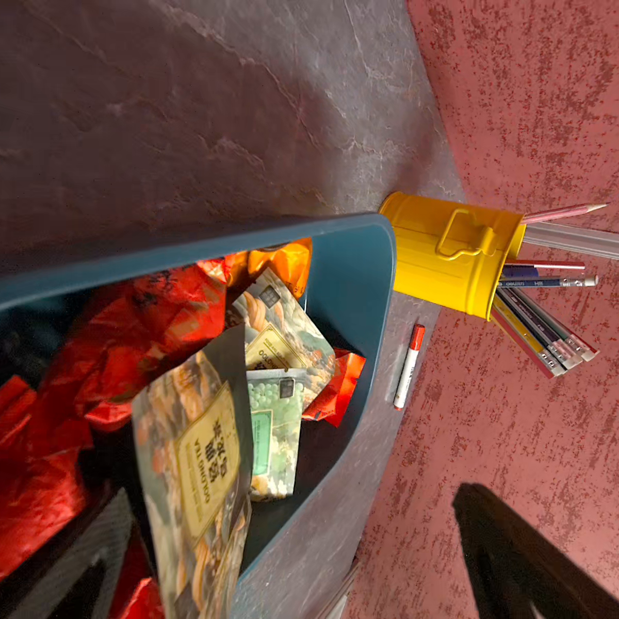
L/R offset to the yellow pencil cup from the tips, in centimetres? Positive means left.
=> -13.3
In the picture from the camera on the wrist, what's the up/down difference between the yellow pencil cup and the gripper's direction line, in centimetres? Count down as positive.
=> -0.5
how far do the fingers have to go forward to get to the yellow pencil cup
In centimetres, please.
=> 21.2
